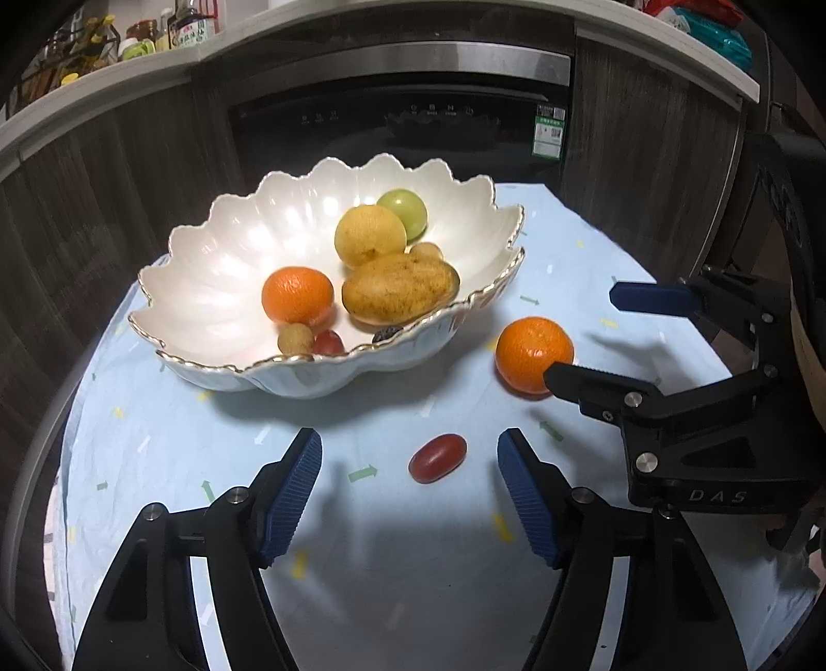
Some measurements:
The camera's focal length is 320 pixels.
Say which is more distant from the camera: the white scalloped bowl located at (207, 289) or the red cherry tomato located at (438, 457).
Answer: The white scalloped bowl.
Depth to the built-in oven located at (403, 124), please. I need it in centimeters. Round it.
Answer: 40 cm.
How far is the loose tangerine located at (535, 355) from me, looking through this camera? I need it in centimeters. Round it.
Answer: 16 cm.
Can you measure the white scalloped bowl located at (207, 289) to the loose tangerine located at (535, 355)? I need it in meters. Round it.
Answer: 0.25 m.
